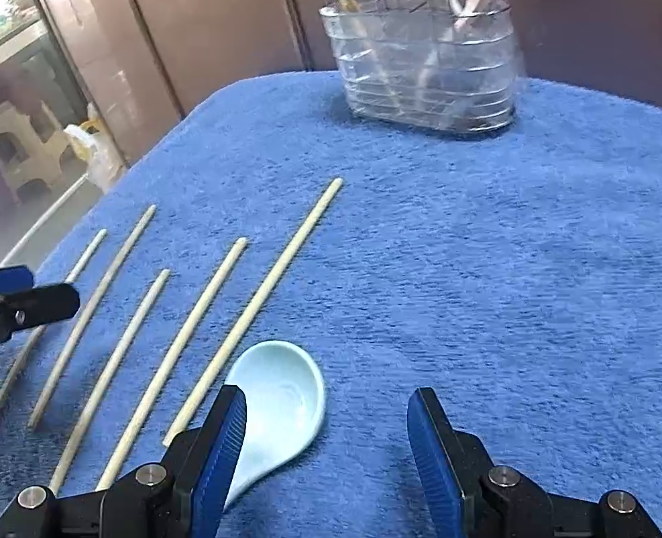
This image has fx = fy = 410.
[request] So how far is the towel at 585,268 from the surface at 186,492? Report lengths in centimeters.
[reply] 20.2 centimeters
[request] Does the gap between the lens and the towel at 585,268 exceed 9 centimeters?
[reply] yes
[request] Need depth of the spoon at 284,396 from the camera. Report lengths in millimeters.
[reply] 157 millimeters
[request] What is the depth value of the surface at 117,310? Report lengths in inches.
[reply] 9.4 inches
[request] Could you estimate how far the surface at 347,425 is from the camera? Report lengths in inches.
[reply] 6.4 inches
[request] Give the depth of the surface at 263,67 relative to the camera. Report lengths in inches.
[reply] 18.2 inches
